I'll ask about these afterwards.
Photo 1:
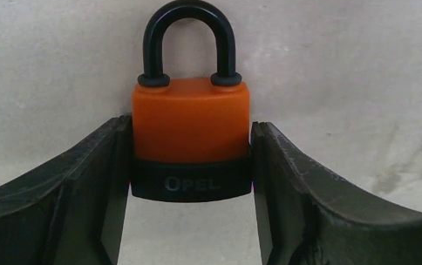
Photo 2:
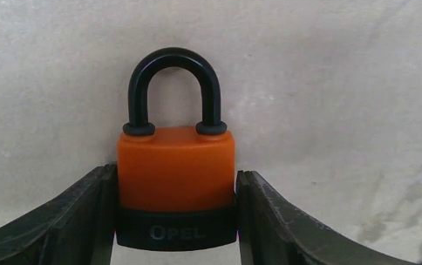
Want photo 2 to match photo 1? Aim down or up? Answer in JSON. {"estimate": "down"}
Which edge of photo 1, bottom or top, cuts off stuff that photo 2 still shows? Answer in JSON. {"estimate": "top"}
